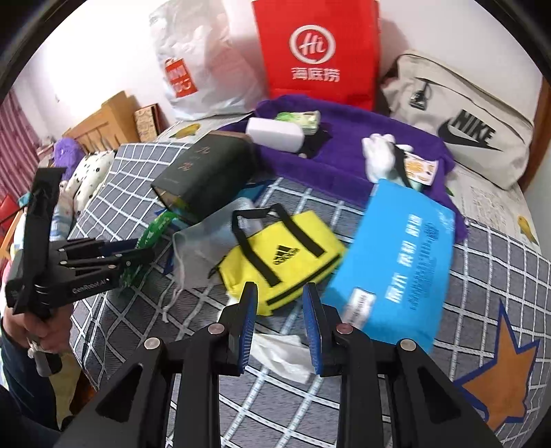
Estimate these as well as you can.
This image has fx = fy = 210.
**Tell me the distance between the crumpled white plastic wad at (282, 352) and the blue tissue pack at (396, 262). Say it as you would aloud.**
Eleven centimetres

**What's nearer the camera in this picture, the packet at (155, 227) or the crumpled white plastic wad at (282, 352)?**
The crumpled white plastic wad

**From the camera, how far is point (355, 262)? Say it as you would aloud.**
Fourteen centimetres

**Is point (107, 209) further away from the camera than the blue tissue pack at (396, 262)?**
Yes

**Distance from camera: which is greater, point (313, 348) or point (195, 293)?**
Point (195, 293)

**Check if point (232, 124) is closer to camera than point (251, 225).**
No

